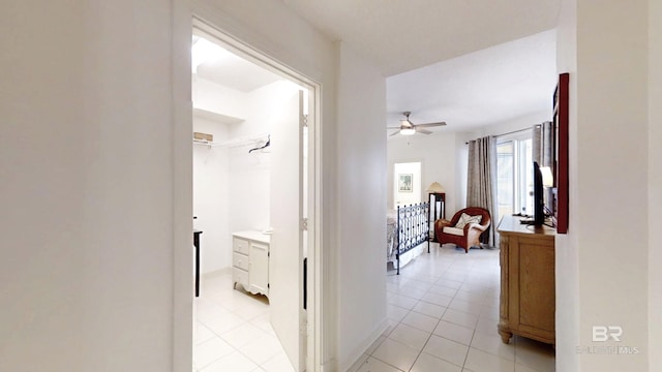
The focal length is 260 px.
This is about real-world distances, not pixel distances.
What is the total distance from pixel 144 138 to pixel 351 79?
1.55m

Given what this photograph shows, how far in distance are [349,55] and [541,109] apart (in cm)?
421

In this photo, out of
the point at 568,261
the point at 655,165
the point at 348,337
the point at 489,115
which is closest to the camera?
the point at 655,165

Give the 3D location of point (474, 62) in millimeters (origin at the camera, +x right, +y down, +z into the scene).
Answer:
(1521, -1312, 2711)

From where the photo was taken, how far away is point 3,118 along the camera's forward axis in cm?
70

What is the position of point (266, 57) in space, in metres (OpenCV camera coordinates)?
(-0.37, -0.74, 1.46)

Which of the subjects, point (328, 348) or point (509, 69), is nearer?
point (328, 348)

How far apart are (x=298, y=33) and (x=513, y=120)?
5.17m

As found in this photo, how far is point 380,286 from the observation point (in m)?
2.46

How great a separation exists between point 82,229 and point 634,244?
6.27 feet

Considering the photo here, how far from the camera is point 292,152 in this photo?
203 cm

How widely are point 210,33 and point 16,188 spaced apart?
940 millimetres

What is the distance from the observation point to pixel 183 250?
1071 mm

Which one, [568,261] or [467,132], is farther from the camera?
[467,132]

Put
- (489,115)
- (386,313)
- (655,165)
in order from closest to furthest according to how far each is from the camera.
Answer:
1. (655,165)
2. (386,313)
3. (489,115)

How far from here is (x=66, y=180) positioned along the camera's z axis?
80cm

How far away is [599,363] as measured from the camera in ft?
3.16

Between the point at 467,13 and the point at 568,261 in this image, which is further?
the point at 467,13

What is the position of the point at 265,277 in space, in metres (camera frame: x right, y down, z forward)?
(-0.75, 1.04, 2.90)

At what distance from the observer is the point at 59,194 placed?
786mm

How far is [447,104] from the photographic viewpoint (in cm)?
415

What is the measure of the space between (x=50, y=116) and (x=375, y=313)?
247 cm

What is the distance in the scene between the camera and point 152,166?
0.98 metres
